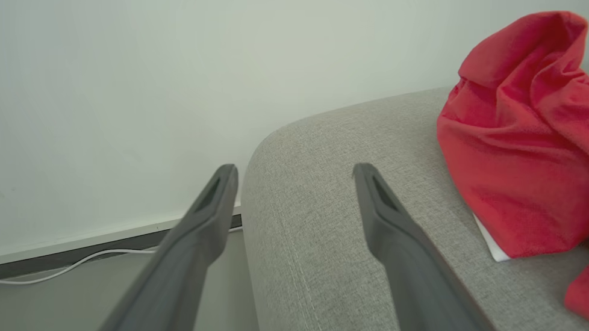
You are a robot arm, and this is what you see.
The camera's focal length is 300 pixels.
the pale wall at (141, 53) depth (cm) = 40.9
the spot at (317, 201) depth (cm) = 25.9
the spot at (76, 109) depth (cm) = 44.4
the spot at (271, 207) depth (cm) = 28.7
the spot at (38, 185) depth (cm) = 51.3
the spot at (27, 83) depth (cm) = 40.5
